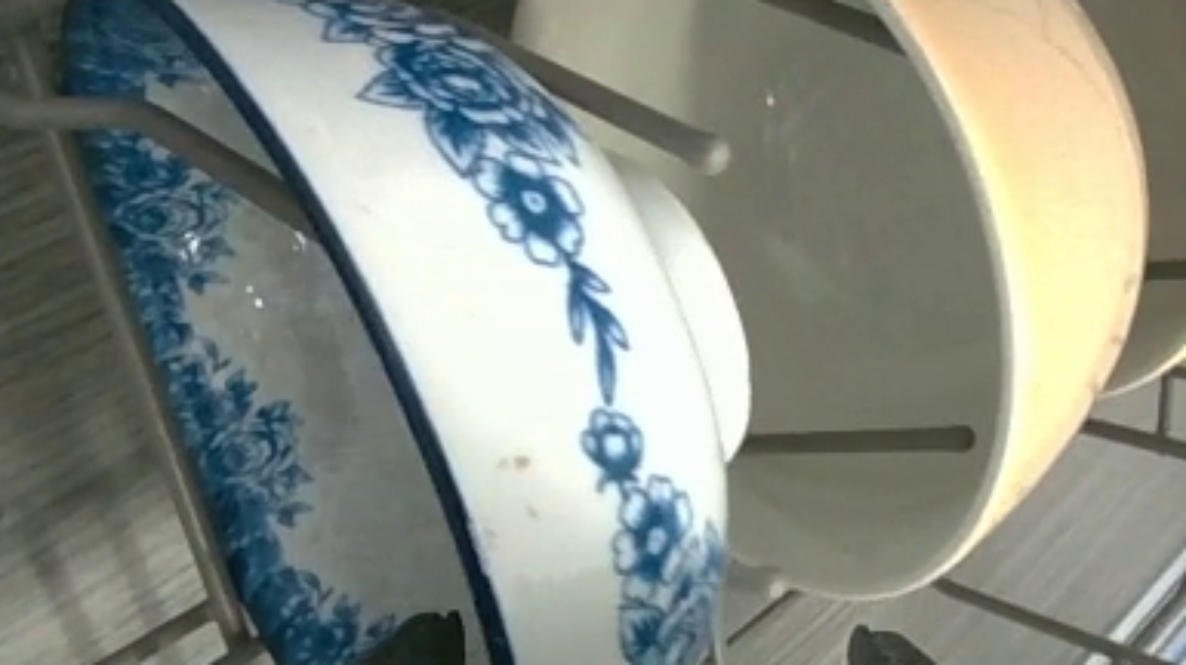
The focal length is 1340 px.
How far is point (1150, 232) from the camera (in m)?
0.223
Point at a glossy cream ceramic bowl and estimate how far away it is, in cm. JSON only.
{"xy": [919, 217], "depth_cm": 21.3}
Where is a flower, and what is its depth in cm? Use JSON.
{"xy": [540, 210], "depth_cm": 12.6}
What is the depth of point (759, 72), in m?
0.223
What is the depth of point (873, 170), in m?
0.217
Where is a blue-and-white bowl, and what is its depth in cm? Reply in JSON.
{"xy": [429, 364], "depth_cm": 11.2}
